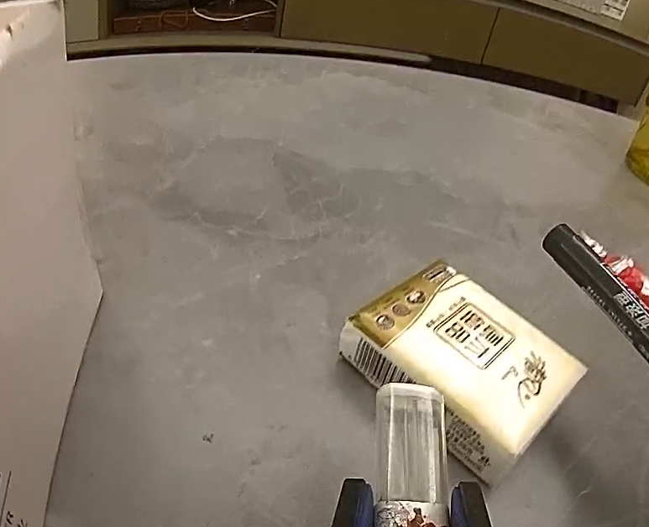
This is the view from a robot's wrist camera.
- How far is point (86, 105) from me, looking through this camera?
- approximately 335 mm
- What distance separates point (627, 310) from the camera?
- approximately 158 mm
- distance from camera to point (573, 58)?
- approximately 1355 mm
- Find the depth of point (481, 31).
- approximately 1312 mm
- Which is nearer in depth, point (646, 297) or point (219, 1)?
- point (646, 297)
- In the actual world, point (86, 105) is how far from point (219, 1)?
- approximately 1276 mm
- I'd like the distance from the camera to point (316, 58).
- approximately 433 mm
- What is the distance between point (481, 31) and point (316, 58), measured point to point?
- approximately 1091 mm
